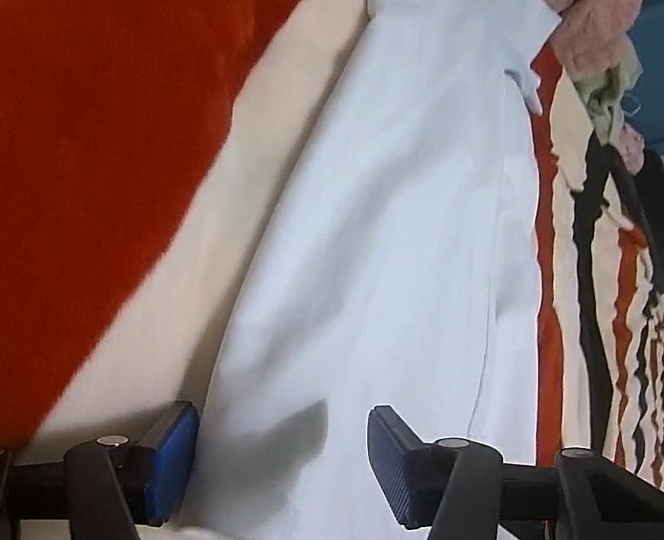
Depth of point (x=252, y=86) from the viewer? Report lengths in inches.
That's 8.1 inches.
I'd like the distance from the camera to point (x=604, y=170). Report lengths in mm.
Depth: 824 millimeters.
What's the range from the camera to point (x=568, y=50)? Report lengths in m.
Close to 1.229 meters.
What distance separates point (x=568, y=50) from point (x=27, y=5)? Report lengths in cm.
About 136.6 centimeters apart.
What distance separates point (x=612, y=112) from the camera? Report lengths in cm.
It's roughly 144.5 centimeters from the lens.
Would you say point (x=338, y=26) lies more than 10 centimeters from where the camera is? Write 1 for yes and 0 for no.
1
